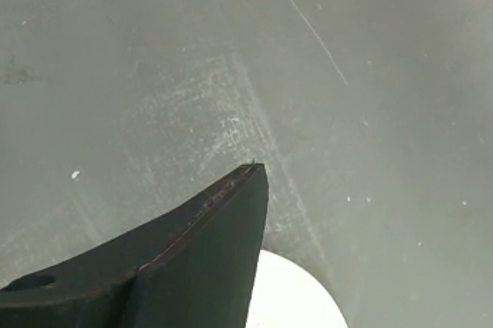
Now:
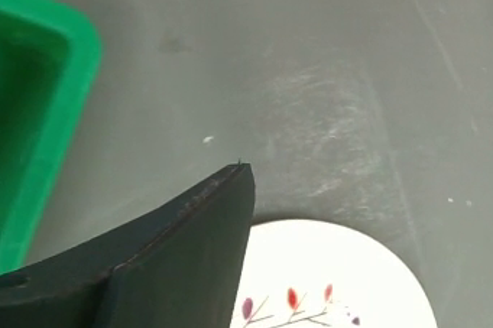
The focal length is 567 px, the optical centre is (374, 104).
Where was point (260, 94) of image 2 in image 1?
[131, 117]
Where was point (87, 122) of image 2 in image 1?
out of view
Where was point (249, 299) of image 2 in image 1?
out of view
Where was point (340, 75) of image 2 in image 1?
[218, 87]
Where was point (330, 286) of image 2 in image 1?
hidden
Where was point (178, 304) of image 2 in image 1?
on the gripper
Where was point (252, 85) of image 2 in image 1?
[120, 109]
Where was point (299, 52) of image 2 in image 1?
[170, 67]
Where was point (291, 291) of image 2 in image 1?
hidden
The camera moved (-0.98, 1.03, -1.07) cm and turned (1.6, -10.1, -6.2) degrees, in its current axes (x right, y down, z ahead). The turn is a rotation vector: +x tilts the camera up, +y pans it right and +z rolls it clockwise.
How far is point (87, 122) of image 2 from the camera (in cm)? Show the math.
Same point in image 1: out of view, so can't triangulate
Estimated depth ≈ 28.6 cm
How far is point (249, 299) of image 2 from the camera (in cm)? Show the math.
Same point in image 1: out of view, so can't triangulate
Estimated depth ≈ 31.4 cm
